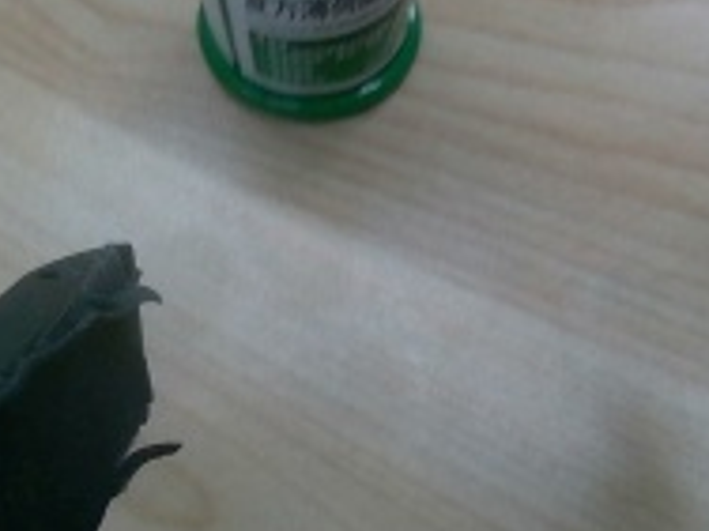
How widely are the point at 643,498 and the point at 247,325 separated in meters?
0.063

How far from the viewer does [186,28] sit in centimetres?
14.6

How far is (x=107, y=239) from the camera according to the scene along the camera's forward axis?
0.428 feet

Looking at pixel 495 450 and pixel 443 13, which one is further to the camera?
pixel 443 13

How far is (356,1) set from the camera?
0.115 m

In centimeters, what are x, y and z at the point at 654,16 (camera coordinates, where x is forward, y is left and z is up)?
(14.7, -5.6, 4.6)

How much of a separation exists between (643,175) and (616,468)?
49 mm

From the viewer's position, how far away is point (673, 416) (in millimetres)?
120

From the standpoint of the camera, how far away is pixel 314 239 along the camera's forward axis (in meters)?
0.131

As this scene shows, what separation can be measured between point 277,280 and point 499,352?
36 millimetres

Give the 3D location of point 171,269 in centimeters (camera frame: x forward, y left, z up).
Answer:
(12.9, 2.8, -0.1)

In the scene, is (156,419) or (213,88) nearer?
(156,419)

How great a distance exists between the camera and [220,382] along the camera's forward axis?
4.80 inches

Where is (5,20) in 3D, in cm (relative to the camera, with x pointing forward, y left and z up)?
(14.6, 6.1, 4.3)

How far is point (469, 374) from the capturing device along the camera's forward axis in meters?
0.122

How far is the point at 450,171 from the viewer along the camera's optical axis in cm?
13.5

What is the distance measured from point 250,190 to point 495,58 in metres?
0.050

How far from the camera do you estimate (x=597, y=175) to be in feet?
0.442

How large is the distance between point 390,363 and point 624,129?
0.058 meters

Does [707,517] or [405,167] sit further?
[405,167]

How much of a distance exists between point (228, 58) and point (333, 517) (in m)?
0.075
